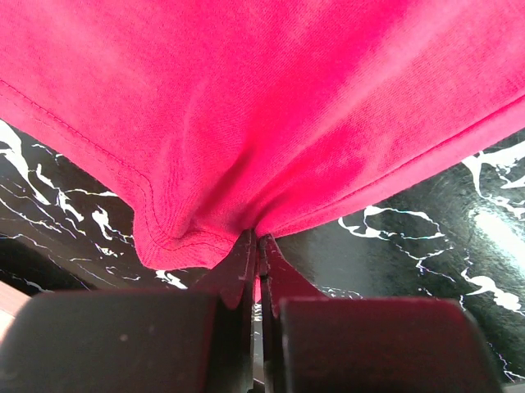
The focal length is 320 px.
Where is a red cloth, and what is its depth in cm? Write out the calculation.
Location: (276, 116)
Endpoints: (31, 134), (508, 134)
Size in pixels = 508 - 31 = 477 px
Physical size ≈ 18.1 cm
Depth = focal length · physical size / size in pixels = 320 · 18.1 / 477 = 12.1 cm
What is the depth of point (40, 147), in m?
0.15
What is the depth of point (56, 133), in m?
0.14
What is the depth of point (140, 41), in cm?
10.6
